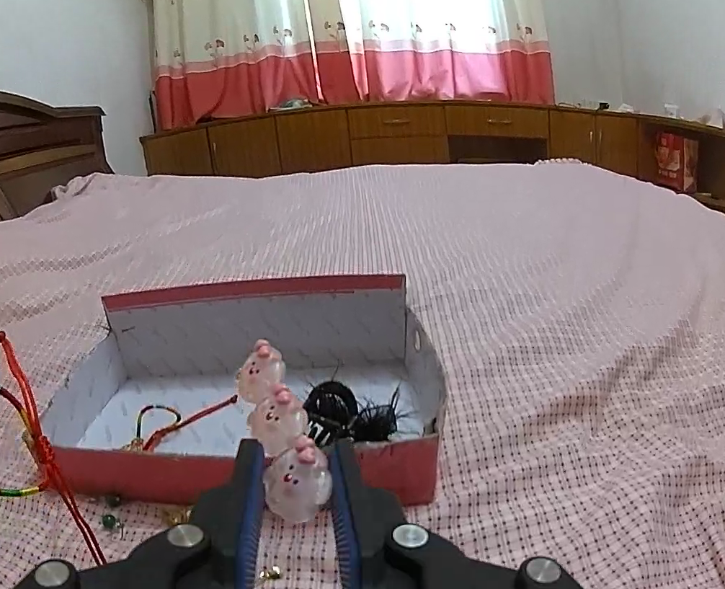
### I'm trying to figure out if the point at x=594, y=572 or the pig beads at x=274, y=412 is closer to the camera. Which?
the pig beads at x=274, y=412

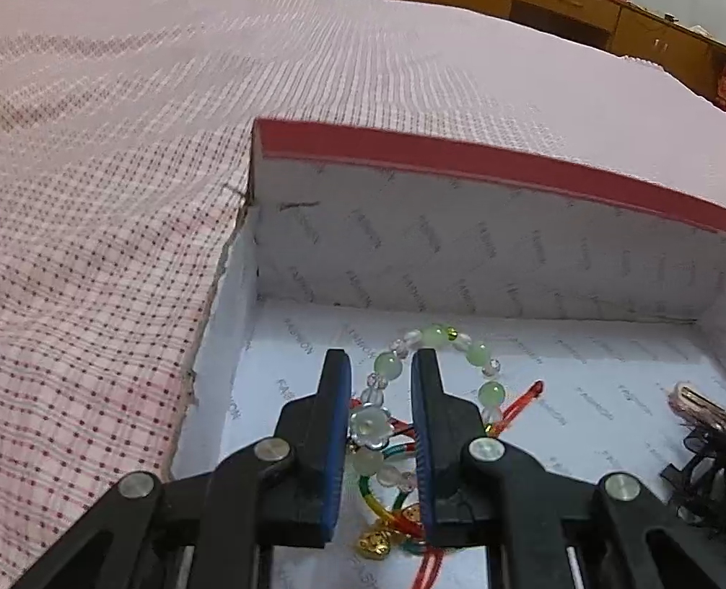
### I'm trying to figure out if the open box at x=499, y=200 or the point at x=522, y=304 is closer to the camera. Which?
the open box at x=499, y=200

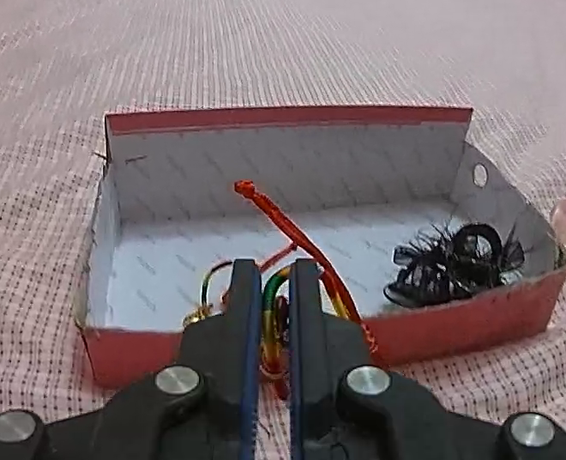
### I'm trying to figure out if the point at x=74, y=278 or the point at x=216, y=233 is closer to the camera. Which?
the point at x=74, y=278

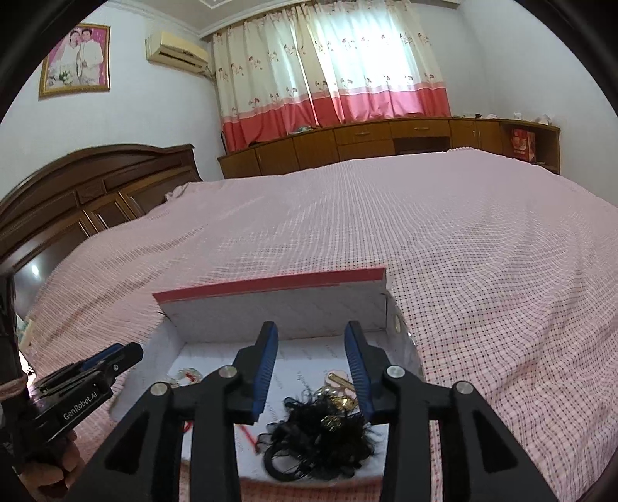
### I'm trying to figure out if the point at x=330, y=440 or the point at x=240, y=431 is closer to the camera. Which?
the point at x=330, y=440

